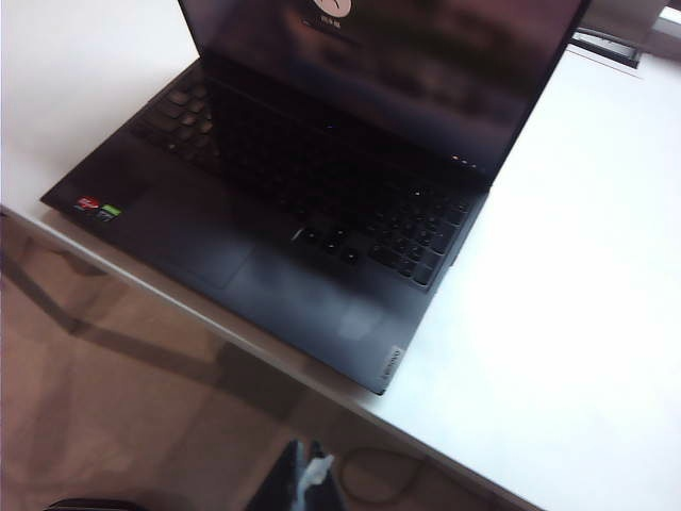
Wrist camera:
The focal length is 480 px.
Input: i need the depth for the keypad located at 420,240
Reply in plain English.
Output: It's about 0.451m away.
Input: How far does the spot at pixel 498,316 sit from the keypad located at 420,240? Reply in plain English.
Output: The distance is about 0.098m.
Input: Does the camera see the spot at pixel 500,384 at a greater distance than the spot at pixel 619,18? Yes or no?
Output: no
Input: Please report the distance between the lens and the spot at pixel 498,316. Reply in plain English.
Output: It's roughly 0.437m from the lens.
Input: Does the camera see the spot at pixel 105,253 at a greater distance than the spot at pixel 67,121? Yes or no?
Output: no
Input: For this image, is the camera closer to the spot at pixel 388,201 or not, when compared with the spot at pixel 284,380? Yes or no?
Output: yes
